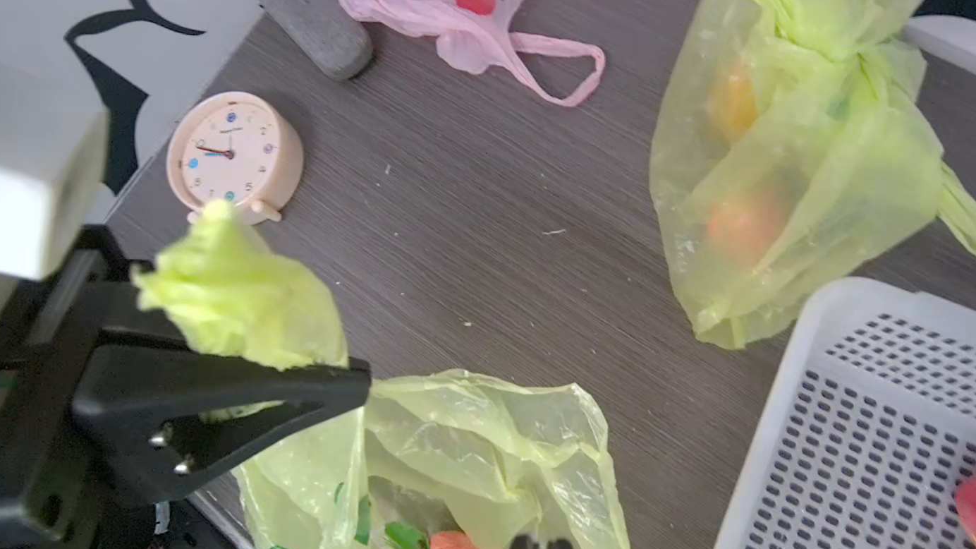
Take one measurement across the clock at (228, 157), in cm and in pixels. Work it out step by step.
Physical span ≈ 13.1 cm
Endpoints: (167, 155), (302, 160)
Span in the image = √((302 - 167)² + (160 - 155)²) = 135 px
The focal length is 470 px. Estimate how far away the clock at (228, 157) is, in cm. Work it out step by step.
Distance = focal length · physical span / span in the image = 470 · 13.1 / 135 = 45.6 cm
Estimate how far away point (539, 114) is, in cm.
47.5
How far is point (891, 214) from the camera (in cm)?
27.5
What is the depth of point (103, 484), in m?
0.150
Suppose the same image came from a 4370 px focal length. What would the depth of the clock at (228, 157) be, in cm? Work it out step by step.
Distance = focal length · physical span / span in the image = 4370 · 13.1 / 135 = 424.1 cm
